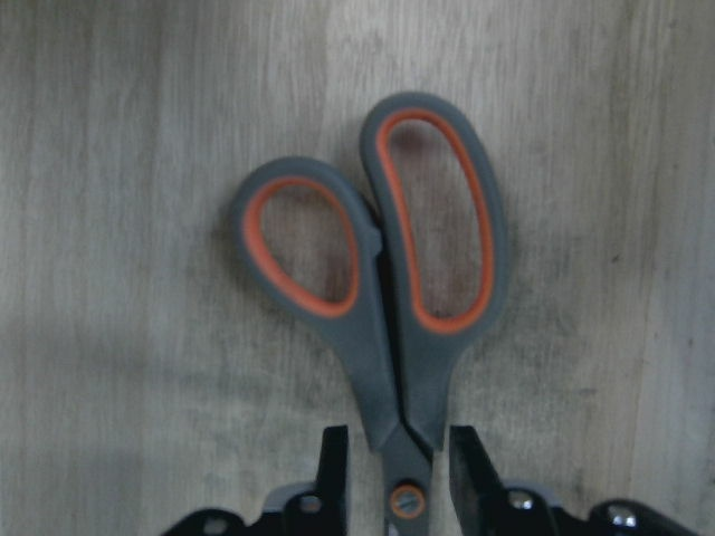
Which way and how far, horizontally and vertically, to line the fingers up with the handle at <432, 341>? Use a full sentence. To line the gripper up with the handle at <432, 341>, it should move 10 mm right and 37 mm up.
